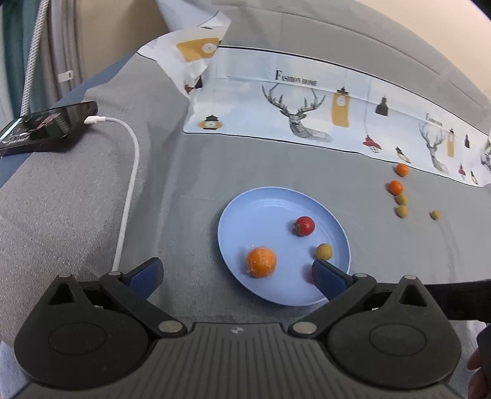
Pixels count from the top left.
1. What's the straight distance from the orange fruit located at column 261, row 259 over to the blue plate located at column 261, row 216 in meters? Number only.
0.094
2. Work out how far the blue plate is from the camera's viewpoint. Report lengths in meters. Number only.
0.348
3. I'm curious how wide the orange fruit located at column 261, row 259 is. Report lengths in meters. Number only.
0.037
4. Estimate how far the grey cloth located at column 60, row 212 lies from the phone located at column 53, row 129 in the physical scene. Report lengths in meters. Number only.
0.091
5. Work out how far the grey cloth located at column 60, row 212 is from the camera's viewpoint. Report lengths in meters. Number only.
0.133
6. What depth does the camera see the phone located at column 53, row 129 at in meters? Number only.
0.154
